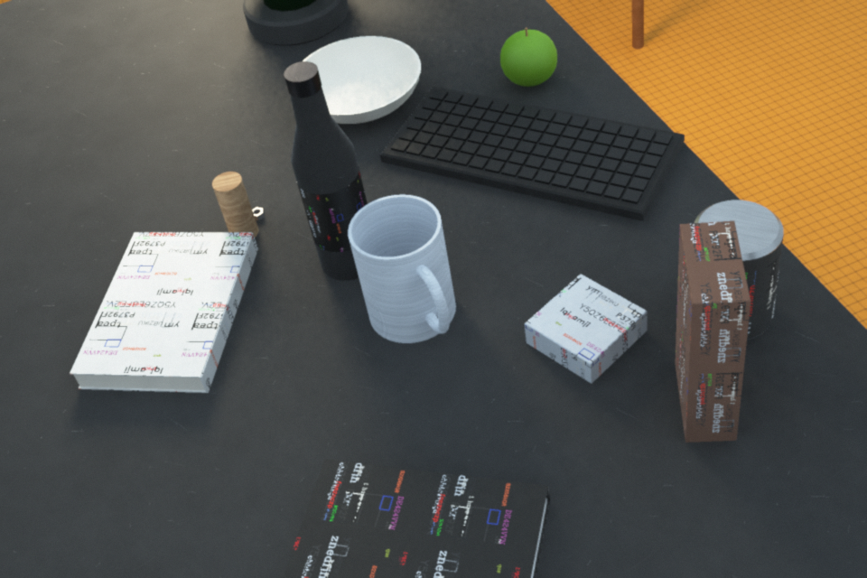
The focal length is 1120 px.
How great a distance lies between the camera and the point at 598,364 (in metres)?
0.98

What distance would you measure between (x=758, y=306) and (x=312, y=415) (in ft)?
1.32

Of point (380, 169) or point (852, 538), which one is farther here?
point (380, 169)

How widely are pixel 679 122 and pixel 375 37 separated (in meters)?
1.32

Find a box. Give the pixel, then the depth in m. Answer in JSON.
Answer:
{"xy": [711, 330], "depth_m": 0.833}

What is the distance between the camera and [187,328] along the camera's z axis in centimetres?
107.2

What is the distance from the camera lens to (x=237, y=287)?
43.91 inches

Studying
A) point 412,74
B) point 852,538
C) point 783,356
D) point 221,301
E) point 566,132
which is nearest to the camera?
point 852,538

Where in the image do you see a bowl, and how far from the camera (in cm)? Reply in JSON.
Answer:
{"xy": [366, 77], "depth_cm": 135.2}

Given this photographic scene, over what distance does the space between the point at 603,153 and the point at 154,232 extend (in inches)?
18.77

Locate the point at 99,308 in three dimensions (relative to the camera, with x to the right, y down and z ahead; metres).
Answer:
(-0.329, 0.019, 1.107)

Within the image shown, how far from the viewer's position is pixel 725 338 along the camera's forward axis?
2.752ft

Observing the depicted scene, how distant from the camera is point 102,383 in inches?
41.71

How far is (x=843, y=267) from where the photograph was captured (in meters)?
2.15

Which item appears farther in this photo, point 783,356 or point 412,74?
point 412,74

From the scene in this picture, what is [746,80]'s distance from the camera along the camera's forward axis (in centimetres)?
258.2

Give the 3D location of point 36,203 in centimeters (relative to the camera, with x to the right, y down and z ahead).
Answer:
(-45.0, -9.7, 127.4)

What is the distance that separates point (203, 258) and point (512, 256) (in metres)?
0.31

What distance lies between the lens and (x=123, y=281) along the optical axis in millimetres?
1130
